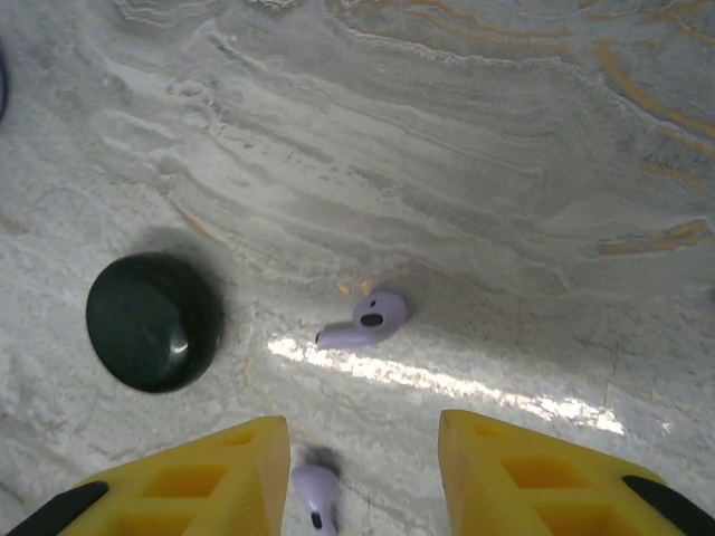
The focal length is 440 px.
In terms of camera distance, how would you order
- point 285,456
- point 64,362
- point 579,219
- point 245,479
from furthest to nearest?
point 64,362 → point 579,219 → point 285,456 → point 245,479

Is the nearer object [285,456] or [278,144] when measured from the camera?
[285,456]

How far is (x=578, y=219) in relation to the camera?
113 mm

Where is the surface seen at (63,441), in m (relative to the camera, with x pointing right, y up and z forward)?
(-0.134, -0.078, 0.195)

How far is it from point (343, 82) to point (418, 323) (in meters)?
0.07

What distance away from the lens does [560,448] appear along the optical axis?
0.236 feet

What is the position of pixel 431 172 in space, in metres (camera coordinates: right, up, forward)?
(0.020, 0.027, 0.122)

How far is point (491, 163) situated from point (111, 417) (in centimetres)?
17.9

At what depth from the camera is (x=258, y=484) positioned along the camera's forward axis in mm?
69

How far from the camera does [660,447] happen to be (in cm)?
11.7

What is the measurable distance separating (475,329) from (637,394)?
0.04 metres

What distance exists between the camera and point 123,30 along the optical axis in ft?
0.47

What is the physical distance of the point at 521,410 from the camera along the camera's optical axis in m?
0.13

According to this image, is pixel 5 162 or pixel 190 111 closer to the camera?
pixel 190 111

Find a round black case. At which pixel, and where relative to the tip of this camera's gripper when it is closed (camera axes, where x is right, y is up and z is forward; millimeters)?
(151, 322), offset (-69, 18, 48)

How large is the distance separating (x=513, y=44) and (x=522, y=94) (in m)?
0.01

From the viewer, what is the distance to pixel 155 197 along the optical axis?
0.15m

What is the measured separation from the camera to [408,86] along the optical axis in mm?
120
